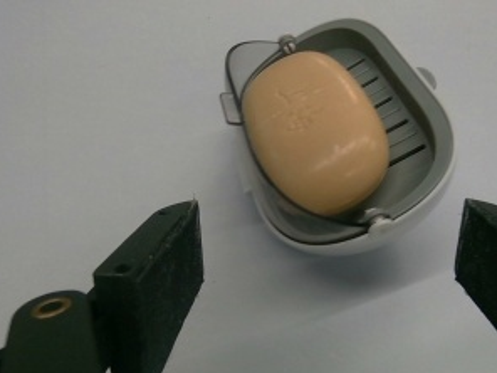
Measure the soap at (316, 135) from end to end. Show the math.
Real size ≈ 7.3 cm
Endpoints: (270, 66), (360, 201)
Apparent size = √((360 - 270)² + (201 - 66)²) = 162 px
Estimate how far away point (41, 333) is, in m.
0.059
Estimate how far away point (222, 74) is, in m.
0.266
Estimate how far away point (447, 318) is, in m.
0.163
